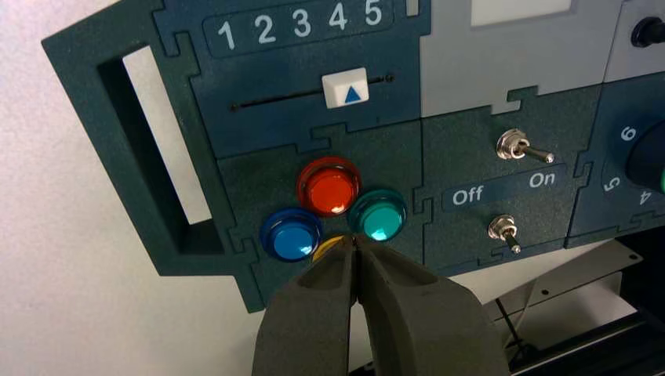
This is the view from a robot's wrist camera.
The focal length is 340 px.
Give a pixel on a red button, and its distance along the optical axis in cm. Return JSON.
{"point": [329, 186], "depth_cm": 16.1}
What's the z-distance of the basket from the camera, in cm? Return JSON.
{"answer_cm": null}
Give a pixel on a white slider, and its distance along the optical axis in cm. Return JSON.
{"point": [346, 88], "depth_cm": 13.5}
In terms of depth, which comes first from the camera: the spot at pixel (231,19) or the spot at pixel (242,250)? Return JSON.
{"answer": "spot at pixel (231,19)"}
